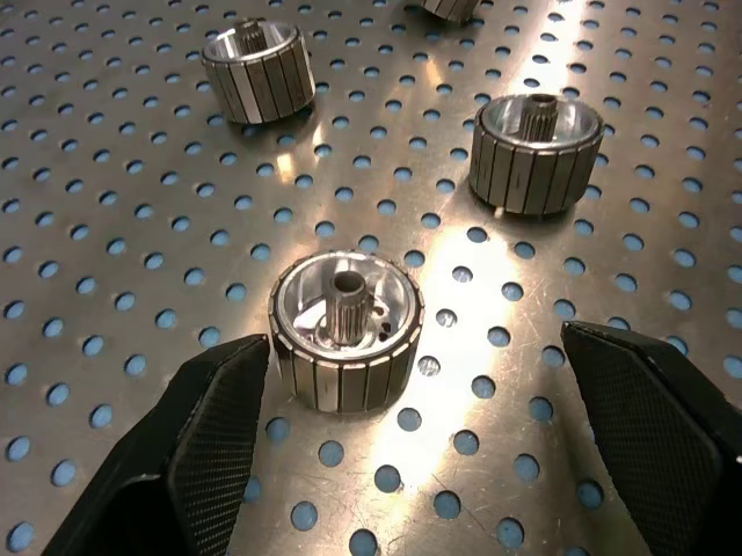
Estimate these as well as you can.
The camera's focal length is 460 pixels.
Were the shiny silver hollow metal roller @ (256, 63) exchanged with an item placed at the very middle of the picture, in which direction, right or left, would the item be carried? left
Mirror this picture across its vertical midline: is the shiny silver hollow metal roller @ (256, 63) now right or left of centre? right
If a depth cutoff kept only the closer of the shiny silver hollow metal roller @ (256, 63) and the flanged metal roller @ (346, 309), would the shiny silver hollow metal roller @ (256, 63) be cut out? yes
If the photo were rotated 90 degrees clockwise, which would be further left: the shiny silver hollow metal roller @ (256, 63) or the flanged metal roller @ (346, 309)? the flanged metal roller
